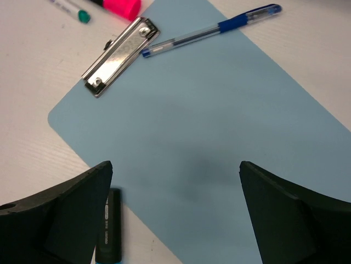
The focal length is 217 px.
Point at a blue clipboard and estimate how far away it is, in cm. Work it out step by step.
Position in the image: (219, 137)
Edge pixels: (139, 216), (284, 72)
Size in pixels = sqrt((284 - 139)**2 + (216 - 72)**2) = 204 px
True size ~ 21.4 cm
Depth = focal length * true size / size in pixels = 217 * 21.4 / 204 = 22.8 cm
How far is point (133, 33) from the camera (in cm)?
22.9
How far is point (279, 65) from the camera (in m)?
0.221
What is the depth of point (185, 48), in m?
0.228
